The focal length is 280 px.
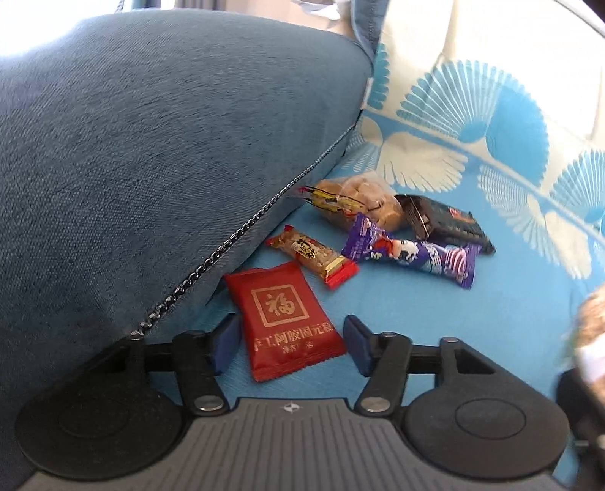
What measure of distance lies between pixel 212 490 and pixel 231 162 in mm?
128

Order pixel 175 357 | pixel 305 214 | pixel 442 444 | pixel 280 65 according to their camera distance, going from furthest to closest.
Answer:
pixel 305 214
pixel 280 65
pixel 175 357
pixel 442 444

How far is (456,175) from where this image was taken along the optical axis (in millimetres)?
374

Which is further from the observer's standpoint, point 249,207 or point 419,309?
point 419,309

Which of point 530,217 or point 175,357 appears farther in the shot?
point 530,217

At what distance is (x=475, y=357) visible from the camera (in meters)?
0.075

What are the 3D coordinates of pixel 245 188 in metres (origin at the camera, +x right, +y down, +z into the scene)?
(-0.032, -0.032, 0.153)

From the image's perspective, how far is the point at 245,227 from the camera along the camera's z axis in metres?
0.175

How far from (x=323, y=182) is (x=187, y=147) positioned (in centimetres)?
15.3

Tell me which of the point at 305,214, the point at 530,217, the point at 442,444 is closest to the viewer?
the point at 442,444

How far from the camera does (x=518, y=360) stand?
0.534ft

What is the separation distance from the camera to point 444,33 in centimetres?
30.6

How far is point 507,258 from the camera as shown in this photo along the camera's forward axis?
0.254 metres

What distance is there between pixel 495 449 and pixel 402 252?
0.563ft

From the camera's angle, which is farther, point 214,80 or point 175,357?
point 214,80

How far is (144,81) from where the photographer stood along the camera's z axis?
0.251ft

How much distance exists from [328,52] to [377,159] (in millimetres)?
166

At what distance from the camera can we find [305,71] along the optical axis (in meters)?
0.181

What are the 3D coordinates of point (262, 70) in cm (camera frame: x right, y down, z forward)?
(-2.2, -9.9, 13.6)

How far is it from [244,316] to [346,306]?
0.070 meters

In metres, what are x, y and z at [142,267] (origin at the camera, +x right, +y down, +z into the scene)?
(-0.060, 0.008, 0.095)

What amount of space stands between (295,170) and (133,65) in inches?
6.19

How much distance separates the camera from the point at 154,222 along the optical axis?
0.094 m
